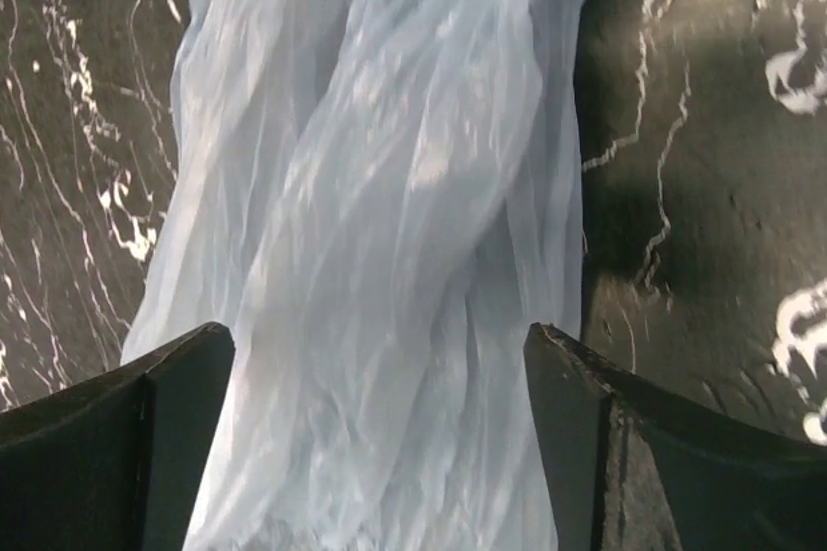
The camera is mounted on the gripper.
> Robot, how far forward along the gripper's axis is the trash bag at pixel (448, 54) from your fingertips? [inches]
approximately 2.5 in
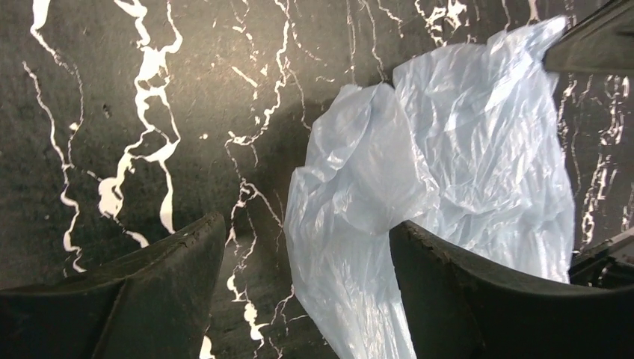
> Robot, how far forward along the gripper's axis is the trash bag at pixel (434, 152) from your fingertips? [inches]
approximately 2.0 in
